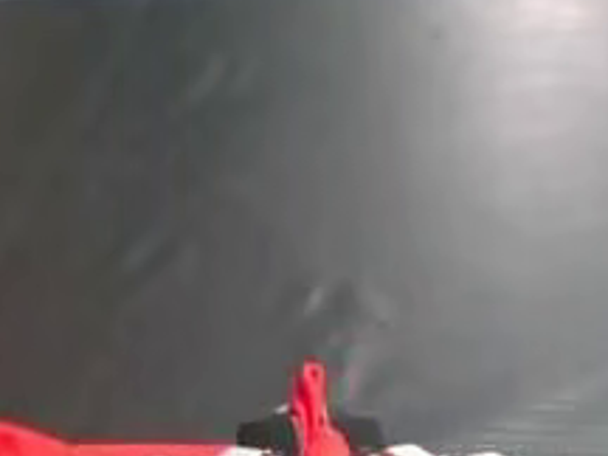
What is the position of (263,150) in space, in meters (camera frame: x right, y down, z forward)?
(-0.016, -0.029, 0.343)

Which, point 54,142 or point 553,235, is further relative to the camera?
point 54,142

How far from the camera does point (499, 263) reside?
0.28 metres

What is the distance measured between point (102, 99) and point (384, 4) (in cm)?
14.4

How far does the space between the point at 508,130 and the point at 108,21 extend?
21.9cm

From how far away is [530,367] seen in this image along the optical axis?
0.24 metres

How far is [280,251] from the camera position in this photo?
0.960 ft

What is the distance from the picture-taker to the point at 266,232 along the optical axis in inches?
11.87

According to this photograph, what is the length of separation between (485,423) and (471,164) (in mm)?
118

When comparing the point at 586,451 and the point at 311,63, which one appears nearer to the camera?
the point at 586,451

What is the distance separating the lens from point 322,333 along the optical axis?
26.1cm

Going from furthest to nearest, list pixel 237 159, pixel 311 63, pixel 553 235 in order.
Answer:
pixel 311 63
pixel 237 159
pixel 553 235

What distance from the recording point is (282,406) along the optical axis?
240 millimetres

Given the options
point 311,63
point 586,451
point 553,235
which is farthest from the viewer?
point 311,63

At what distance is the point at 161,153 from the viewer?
347mm

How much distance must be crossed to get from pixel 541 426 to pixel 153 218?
148mm

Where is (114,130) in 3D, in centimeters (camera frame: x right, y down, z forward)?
(-7.6, -3.9, 36.5)

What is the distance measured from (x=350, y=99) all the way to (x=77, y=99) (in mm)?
117

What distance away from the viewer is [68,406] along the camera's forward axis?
0.805ft

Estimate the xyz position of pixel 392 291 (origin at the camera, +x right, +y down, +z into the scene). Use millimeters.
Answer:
(26, 18, 273)

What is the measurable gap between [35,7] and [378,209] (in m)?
0.26

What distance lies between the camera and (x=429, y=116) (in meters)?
0.35
